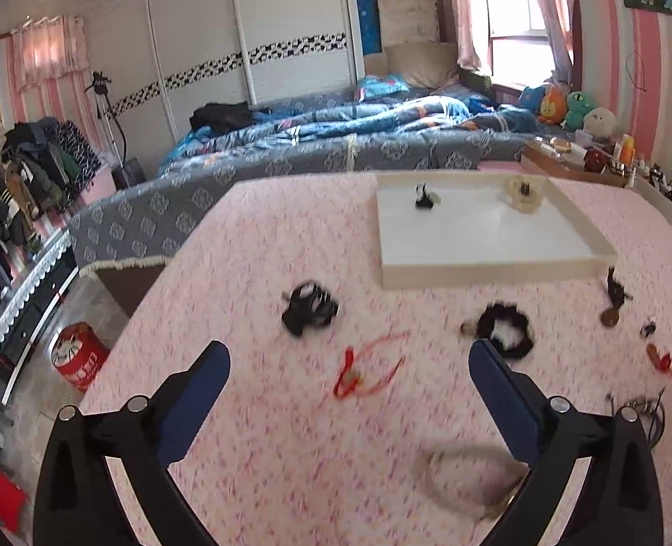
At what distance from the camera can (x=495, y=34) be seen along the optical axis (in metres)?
1.498

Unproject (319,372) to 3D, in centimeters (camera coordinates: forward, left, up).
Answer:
(24.8, 1.5, -8.8)

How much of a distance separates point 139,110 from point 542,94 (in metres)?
3.552

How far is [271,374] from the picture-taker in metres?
0.251

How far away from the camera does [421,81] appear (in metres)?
2.004

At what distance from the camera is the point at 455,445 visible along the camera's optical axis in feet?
0.589

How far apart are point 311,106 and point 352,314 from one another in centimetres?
237.4

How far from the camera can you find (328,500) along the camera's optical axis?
0.162 metres

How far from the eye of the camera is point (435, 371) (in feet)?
0.762

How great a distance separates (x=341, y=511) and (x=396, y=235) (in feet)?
1.067

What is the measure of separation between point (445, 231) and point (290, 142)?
1.226m

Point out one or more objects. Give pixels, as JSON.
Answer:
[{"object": "window", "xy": [518, 18]}]

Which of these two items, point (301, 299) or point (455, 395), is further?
point (301, 299)

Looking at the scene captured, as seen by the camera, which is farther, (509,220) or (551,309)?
(509,220)

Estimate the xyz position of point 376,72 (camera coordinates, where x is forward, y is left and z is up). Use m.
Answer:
(2.195, -0.356, 1.832)

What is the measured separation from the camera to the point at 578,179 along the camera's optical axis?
53.6 cm

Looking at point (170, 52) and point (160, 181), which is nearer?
point (160, 181)

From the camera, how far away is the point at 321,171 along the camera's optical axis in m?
0.824
